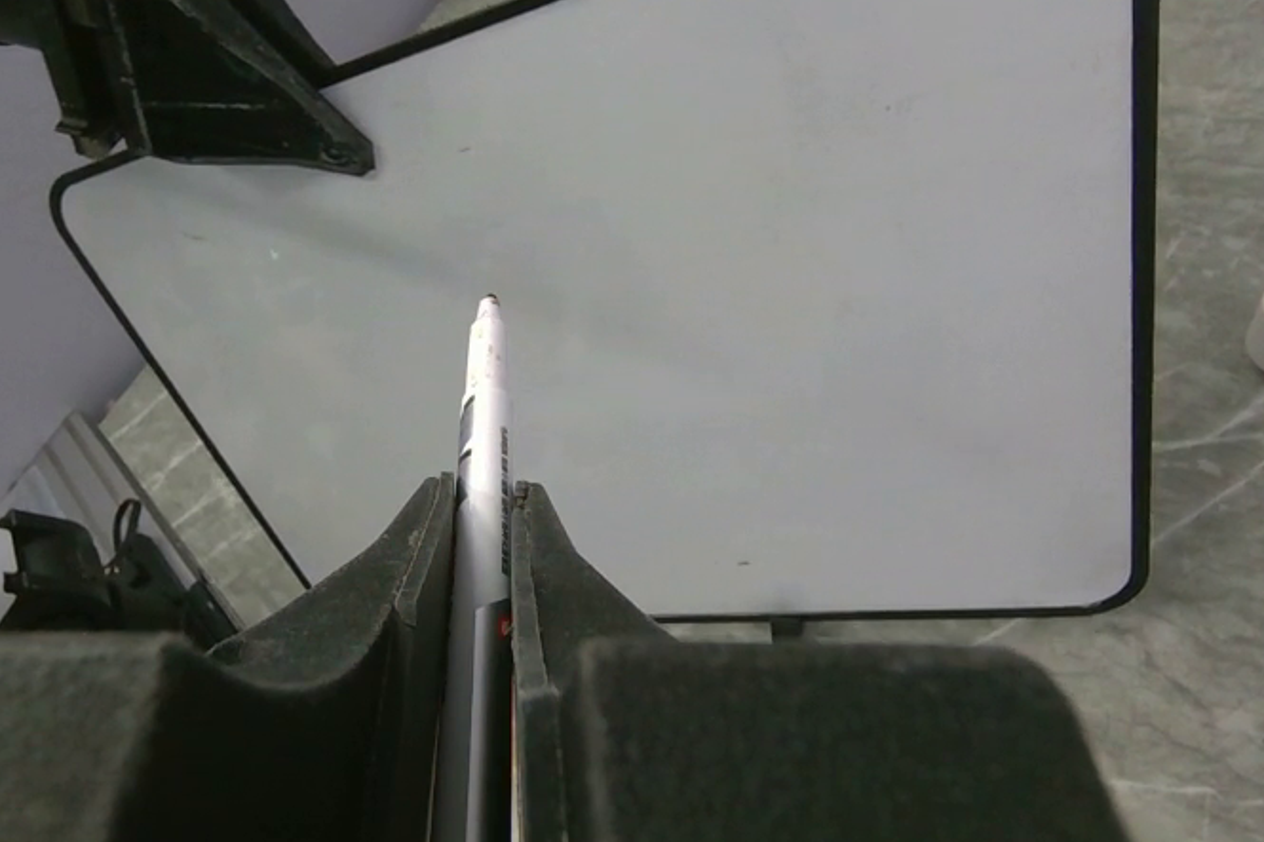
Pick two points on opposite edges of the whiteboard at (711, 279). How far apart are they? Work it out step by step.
Real size ≈ 42.1 cm
Edges: (95, 279), (1141, 279)
Size in pixels = 1141 - 95 = 1046 px
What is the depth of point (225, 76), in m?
0.286
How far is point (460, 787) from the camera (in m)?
0.089
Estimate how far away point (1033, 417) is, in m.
0.303
